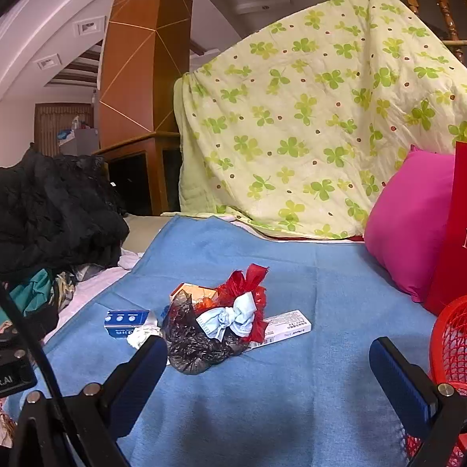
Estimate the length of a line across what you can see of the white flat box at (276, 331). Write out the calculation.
Real size ≈ 4.3 cm
Endpoints: (272, 316), (280, 341)
Size in pixels = √((280 − 272)² + (341 − 316)²) = 26 px
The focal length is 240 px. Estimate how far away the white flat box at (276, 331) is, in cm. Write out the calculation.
Distance = focal length × real size ÷ size in pixels = 240 × 4.3 ÷ 26 = 39.7 cm
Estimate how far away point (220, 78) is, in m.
0.914
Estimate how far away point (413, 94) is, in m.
0.529
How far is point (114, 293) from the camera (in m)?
0.521
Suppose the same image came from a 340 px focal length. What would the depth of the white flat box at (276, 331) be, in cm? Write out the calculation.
Distance = focal length × real size ÷ size in pixels = 340 × 4.3 ÷ 26 = 56.2 cm
